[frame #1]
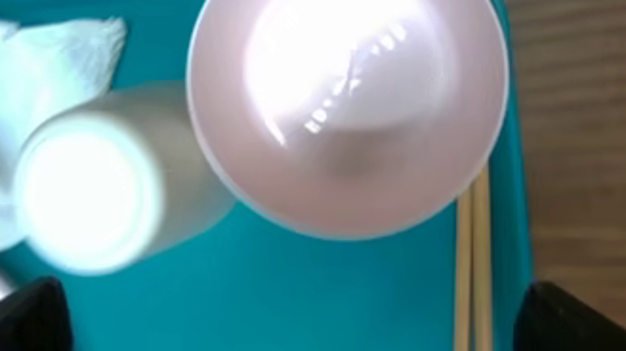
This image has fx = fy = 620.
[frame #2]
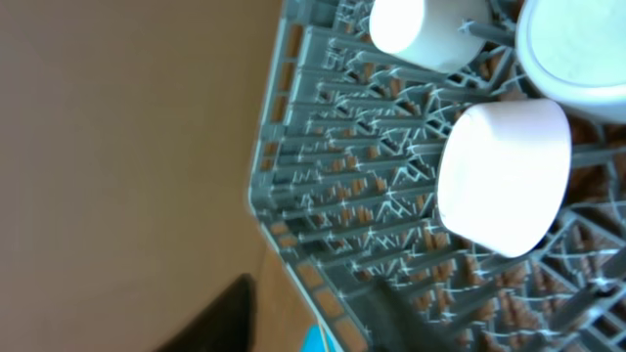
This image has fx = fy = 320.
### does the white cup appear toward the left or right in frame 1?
left

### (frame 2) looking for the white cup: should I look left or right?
right

